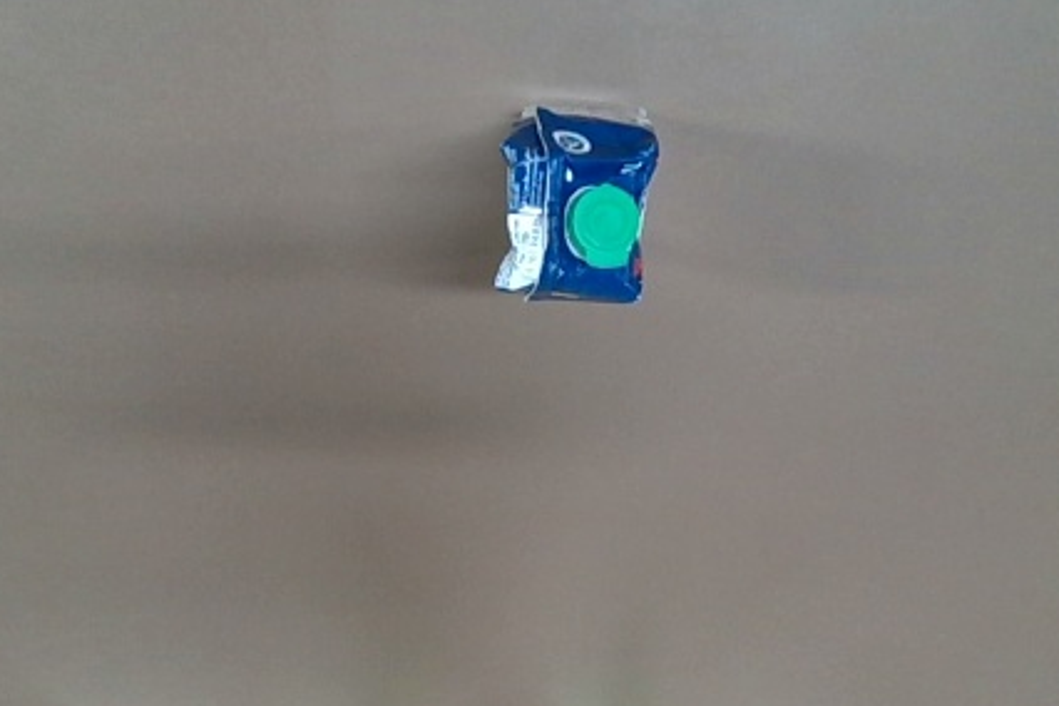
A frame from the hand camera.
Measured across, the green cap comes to 1.3 inches.
